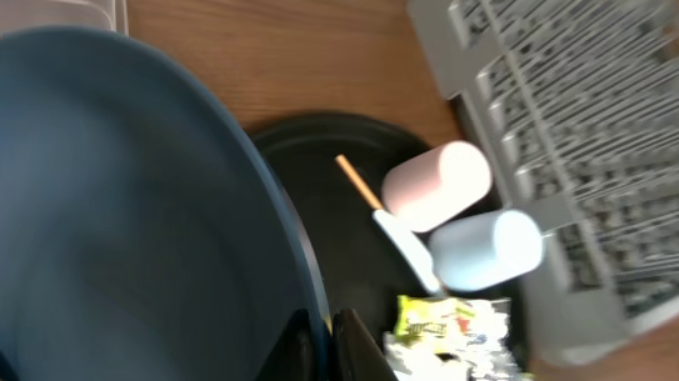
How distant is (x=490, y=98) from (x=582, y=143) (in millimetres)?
217

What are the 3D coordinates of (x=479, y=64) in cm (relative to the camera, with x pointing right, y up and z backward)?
(15.6, 14.2, -45.7)

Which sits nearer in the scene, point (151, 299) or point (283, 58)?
point (151, 299)

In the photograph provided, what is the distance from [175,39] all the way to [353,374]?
0.396 metres

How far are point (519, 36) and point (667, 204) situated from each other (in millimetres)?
335

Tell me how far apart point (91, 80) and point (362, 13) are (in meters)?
0.426

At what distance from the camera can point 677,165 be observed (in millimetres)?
660

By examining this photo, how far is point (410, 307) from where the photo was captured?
0.373m

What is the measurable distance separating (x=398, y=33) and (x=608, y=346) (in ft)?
1.375

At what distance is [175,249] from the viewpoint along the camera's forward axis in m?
0.145

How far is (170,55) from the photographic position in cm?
37.4

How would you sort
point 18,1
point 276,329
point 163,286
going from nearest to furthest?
point 276,329 → point 163,286 → point 18,1

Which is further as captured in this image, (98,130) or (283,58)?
(283,58)

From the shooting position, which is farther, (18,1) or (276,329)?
(18,1)

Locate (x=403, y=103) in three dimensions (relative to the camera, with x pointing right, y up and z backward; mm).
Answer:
(75, 104, -483)

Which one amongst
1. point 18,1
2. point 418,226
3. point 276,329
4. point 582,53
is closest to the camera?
point 276,329

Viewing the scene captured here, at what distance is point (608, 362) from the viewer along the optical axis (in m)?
0.485

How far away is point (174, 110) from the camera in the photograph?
0.138 meters

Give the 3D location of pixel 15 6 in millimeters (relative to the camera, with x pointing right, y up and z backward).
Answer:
(-226, 128, -271)

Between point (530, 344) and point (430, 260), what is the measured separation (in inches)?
6.11

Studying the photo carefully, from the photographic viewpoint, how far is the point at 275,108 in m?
0.405

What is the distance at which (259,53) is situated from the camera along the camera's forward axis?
0.419 m

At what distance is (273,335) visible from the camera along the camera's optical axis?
0.410ft
